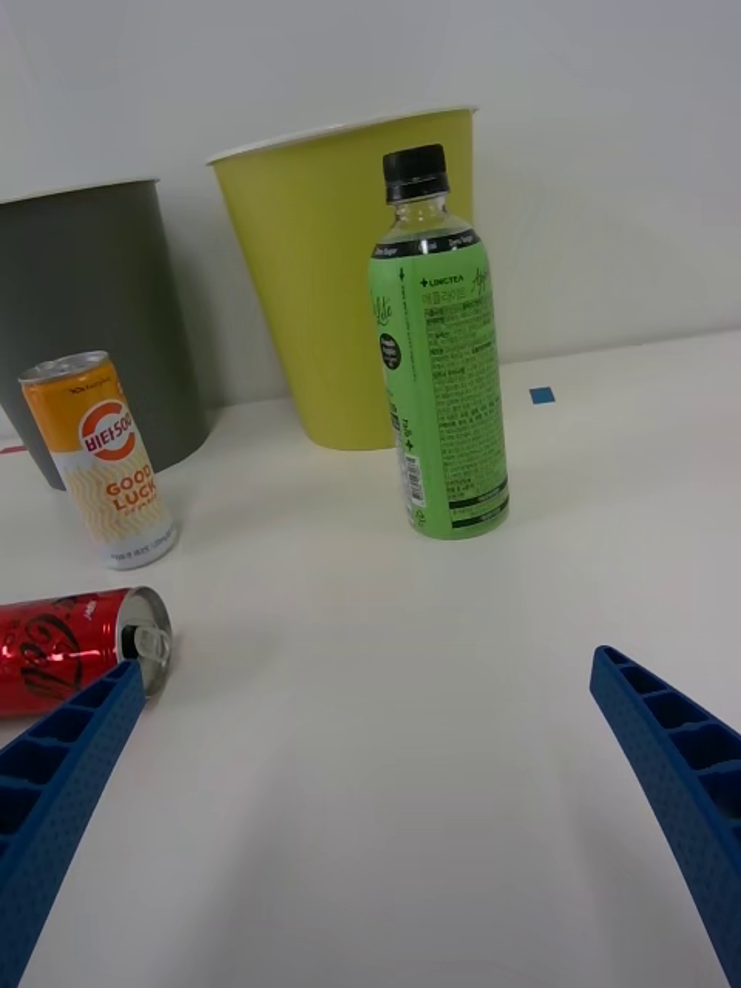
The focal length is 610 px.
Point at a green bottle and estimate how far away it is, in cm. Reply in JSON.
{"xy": [431, 289], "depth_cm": 29.1}
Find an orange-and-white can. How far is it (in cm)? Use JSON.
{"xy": [84, 412], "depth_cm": 34.9}
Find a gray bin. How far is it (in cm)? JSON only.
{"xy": [108, 269], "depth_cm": 46.1}
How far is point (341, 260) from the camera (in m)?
0.42
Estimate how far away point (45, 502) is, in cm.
52.3
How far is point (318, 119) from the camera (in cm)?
53.2
